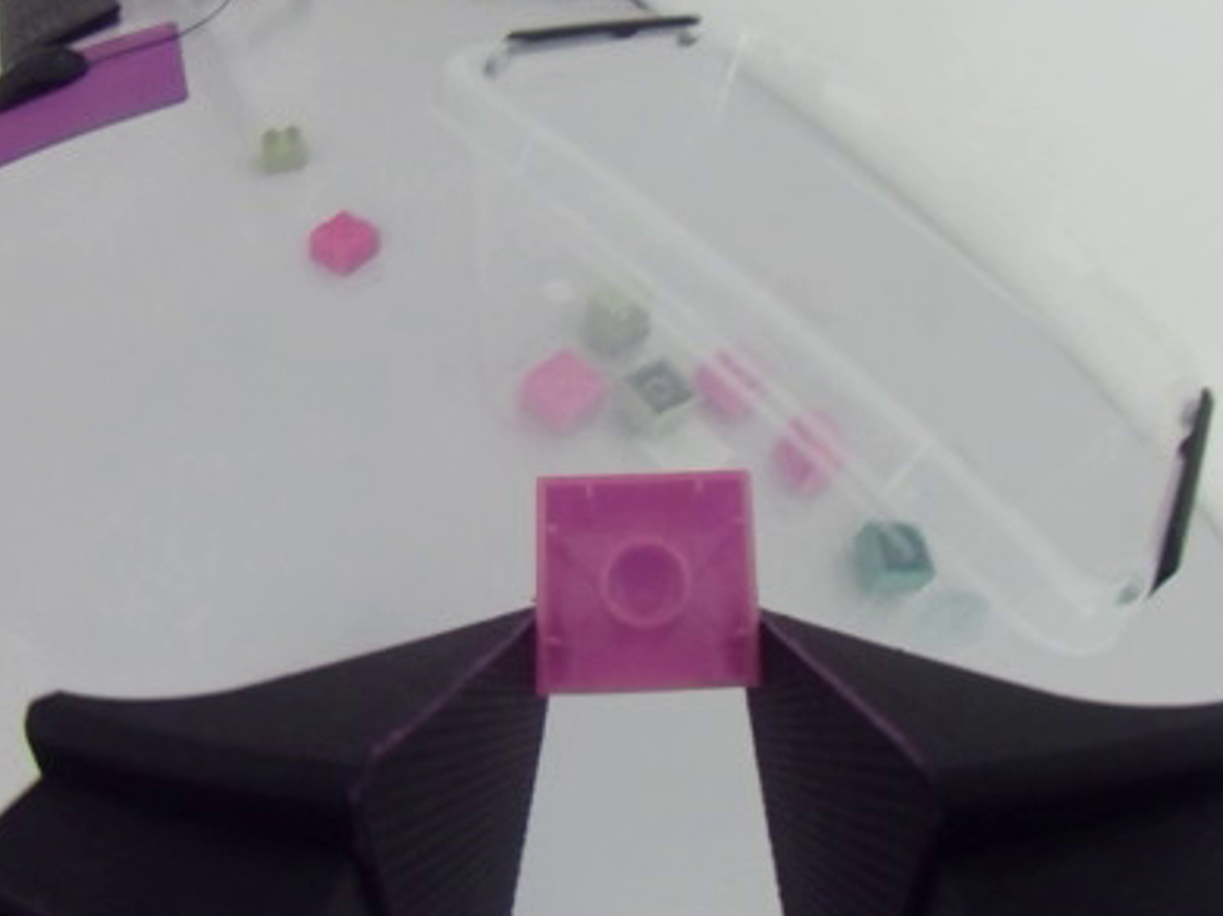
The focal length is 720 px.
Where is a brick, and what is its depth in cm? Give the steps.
Position in the image: (647, 575)
Edges: (537, 581), (754, 581)
Size in the image = 754 - 537 = 217 px
Physical size ~ 3.0 cm
Depth = focal length * physical size / size in the image = 720 * 3.0 / 217 = 10.0 cm
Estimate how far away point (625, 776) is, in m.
0.260
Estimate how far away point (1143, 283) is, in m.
0.464
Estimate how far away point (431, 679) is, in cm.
6.2
